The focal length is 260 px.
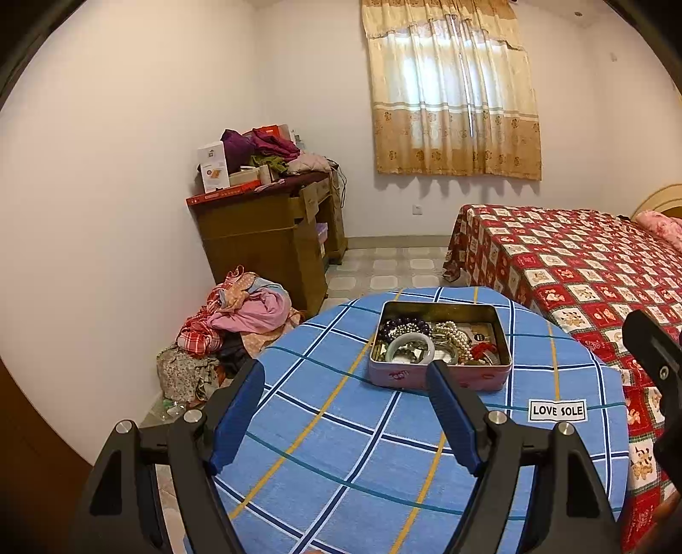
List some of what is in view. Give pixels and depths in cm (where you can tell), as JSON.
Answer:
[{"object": "desk", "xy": [324, 465], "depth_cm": 25.4}, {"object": "pale bangle", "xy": [410, 346]}, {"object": "LOVE SOLE label", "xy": [557, 410]}, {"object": "pink tin", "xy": [407, 376], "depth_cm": 33.5}]

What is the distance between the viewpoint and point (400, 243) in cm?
236.9

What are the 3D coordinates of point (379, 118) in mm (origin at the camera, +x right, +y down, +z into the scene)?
(287, -1421, 1773)

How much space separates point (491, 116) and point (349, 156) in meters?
1.298

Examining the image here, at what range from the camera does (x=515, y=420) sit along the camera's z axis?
0.258 m

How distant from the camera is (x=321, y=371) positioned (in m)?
0.386

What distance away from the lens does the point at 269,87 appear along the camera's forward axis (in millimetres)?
1740

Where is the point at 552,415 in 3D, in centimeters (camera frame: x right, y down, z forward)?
(28.0, 16.3, 23.9)

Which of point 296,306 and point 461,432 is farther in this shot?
point 296,306

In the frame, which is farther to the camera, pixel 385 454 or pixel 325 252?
pixel 325 252

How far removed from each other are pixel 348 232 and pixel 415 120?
3.933ft

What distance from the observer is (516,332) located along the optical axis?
0.390m

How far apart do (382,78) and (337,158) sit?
32.95 inches

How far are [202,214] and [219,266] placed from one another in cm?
32.5

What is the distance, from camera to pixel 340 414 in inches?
12.59

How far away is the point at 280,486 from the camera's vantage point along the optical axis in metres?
0.227

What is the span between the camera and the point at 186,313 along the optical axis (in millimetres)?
1191

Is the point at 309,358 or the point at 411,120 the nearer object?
the point at 309,358
